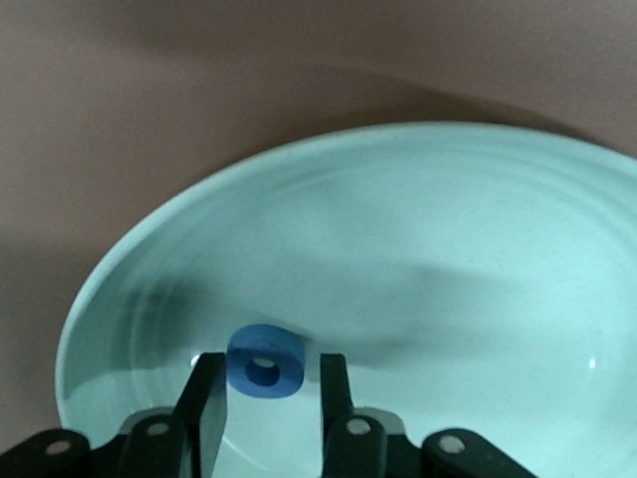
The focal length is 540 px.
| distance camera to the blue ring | 167 millimetres. |
